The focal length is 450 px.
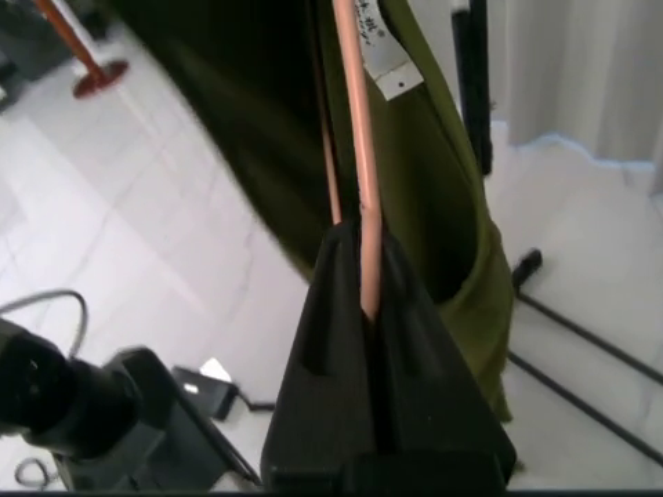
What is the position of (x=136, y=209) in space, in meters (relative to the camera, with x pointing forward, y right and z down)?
(1.793, -0.803, -0.162)

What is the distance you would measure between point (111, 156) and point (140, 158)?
20.6 cm

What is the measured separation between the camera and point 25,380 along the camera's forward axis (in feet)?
1.21

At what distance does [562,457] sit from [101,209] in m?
1.85

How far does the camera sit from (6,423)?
363mm

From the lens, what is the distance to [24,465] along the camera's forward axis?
1176mm

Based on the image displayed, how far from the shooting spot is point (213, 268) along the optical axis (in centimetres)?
146.1

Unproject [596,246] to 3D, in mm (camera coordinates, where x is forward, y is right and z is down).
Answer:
(1131, 669, -5)

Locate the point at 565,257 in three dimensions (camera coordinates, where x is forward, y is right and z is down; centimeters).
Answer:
(113.8, 59.5, 2.3)

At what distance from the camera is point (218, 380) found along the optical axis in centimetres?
115.8

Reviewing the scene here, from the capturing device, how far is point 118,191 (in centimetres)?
191.5

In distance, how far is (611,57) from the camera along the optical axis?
1.06 meters

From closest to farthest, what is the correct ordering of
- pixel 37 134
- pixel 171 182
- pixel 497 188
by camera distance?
pixel 497 188, pixel 171 182, pixel 37 134

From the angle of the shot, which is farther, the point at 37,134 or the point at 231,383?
the point at 37,134

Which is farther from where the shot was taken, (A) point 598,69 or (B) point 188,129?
(B) point 188,129

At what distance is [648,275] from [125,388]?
1129 mm

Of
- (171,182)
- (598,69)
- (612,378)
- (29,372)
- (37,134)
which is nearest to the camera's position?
(29,372)

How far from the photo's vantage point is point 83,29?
305.2cm

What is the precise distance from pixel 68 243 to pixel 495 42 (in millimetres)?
1741

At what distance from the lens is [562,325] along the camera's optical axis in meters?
1.03

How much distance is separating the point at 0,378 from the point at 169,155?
5.738 feet

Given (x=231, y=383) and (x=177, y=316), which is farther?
(x=177, y=316)

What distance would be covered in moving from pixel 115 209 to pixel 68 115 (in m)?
1.16
